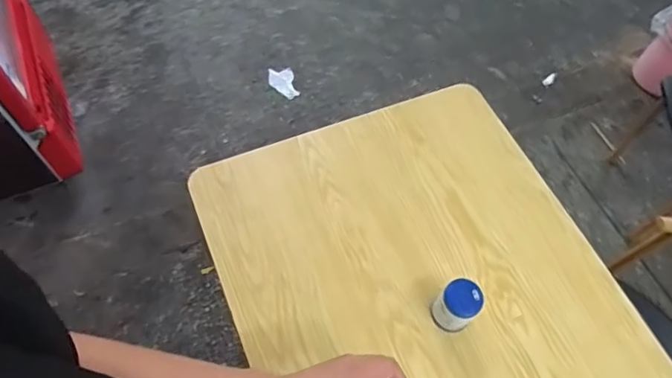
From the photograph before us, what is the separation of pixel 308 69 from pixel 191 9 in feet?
1.608

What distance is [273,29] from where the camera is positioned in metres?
1.923

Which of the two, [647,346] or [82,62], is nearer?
[647,346]

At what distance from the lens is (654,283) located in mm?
1609

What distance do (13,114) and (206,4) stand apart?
93.3 centimetres

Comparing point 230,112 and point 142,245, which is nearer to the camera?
point 142,245

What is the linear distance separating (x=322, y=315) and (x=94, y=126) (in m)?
1.183

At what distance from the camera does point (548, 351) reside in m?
0.774

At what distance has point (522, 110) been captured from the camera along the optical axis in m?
1.778

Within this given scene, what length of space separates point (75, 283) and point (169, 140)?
514 mm

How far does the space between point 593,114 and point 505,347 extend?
146.3 cm

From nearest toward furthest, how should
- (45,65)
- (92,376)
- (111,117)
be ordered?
1. (92,376)
2. (45,65)
3. (111,117)

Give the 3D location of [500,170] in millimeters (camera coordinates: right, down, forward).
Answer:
(289, -32, 905)

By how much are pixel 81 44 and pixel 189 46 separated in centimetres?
35.3

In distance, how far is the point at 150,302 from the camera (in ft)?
4.747

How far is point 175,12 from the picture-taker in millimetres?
1904

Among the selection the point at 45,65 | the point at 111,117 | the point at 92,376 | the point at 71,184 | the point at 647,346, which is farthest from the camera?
the point at 111,117

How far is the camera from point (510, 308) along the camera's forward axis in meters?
0.803

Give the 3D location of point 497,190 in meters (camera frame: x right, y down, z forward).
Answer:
(0.280, 0.003, 0.893)

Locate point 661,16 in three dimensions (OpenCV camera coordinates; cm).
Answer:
(112.1, -59.2, 177.4)

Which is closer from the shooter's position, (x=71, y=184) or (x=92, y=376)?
(x=92, y=376)

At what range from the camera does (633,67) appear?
6.096ft

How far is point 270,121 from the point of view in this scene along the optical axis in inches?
70.64
